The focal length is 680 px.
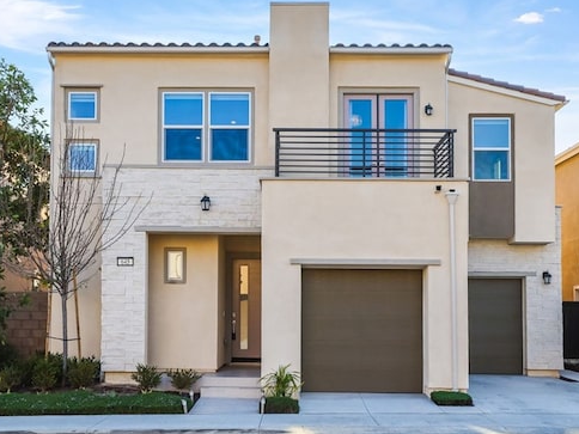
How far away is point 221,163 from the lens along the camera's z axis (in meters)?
14.2

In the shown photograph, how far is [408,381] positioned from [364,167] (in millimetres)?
4024

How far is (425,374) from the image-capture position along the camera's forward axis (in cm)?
1220

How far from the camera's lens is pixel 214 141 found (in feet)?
47.1

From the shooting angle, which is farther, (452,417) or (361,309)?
(361,309)

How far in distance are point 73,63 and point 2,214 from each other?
11.6ft

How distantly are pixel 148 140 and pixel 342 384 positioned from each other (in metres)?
6.44

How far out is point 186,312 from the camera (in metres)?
13.9

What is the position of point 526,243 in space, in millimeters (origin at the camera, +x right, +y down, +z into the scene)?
(5296, 587, 15045)

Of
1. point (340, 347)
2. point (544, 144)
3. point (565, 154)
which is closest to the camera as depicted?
point (340, 347)

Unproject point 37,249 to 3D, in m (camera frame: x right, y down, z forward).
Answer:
(-4.94, 0.63, 13.32)

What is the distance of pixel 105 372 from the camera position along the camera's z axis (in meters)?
13.1

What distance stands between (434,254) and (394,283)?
0.99 meters

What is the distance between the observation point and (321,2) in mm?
14490

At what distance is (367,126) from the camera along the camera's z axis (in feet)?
47.8

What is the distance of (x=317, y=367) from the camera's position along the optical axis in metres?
12.5

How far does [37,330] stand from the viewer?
14.7m

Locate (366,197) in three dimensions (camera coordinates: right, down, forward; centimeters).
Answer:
(139, -35, 1219)

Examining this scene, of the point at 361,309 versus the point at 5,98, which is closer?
the point at 361,309

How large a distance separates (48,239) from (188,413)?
181 inches

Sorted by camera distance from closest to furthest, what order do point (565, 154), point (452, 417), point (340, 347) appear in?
point (452, 417)
point (340, 347)
point (565, 154)

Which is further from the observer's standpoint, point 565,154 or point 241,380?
point 565,154

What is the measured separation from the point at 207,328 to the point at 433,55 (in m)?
7.48
